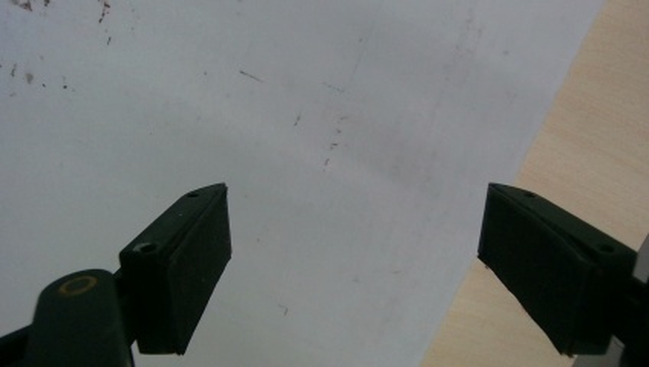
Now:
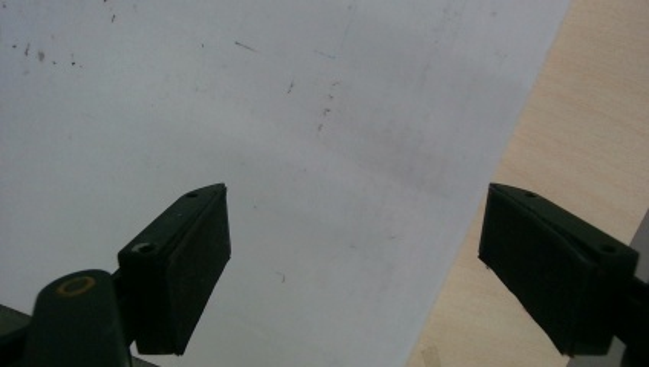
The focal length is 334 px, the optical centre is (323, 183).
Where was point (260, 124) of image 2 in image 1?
[265, 157]
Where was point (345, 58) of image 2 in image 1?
[354, 92]
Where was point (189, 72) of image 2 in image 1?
[190, 100]
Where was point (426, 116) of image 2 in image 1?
[434, 153]
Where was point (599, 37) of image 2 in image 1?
[605, 76]
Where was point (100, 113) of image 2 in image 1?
[94, 140]
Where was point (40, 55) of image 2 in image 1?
[28, 77]
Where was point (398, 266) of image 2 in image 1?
[402, 300]
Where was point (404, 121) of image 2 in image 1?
[413, 157]
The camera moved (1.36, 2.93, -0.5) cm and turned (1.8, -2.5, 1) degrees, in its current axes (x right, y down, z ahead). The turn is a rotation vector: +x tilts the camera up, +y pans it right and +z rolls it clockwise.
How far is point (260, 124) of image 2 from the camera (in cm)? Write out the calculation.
Match in image 1: (265, 157)
Lens distortion: small
With the camera's turn undone = (265, 157) rotated by (-1.8, 2.5, -1) degrees = (280, 169)
Shift in y = 169 − 124 = 45 px
Pixels from centre = 169 − 183 = -14 px
Depth = (focal length × move down − pixels from centre × move ahead) ÷ shift = (334 × 2.93 − (-14) × (-0.5)) ÷ 45 = (978.62 − 7) ÷ 45 = 971.62 ÷ 45 = 21.6 cm
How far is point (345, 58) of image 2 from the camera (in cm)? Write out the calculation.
Match in image 1: (354, 92)
Lens distortion: small
With the camera's turn undone = (354, 92) rotated by (-1.8, 2.5, -1) degrees = (367, 102)
Shift in y = 102 − 58 = 44 px
Pixels from centre = 102 − 183 = -81 px
Depth = (focal length × move down − pixels from centre × move ahead) ÷ shift = (334 × 2.93 − (-81) × (-0.5)) ÷ 44 = (978.62 − 40.5) ÷ 44 = 938.12 ÷ 44 = 21.3 cm
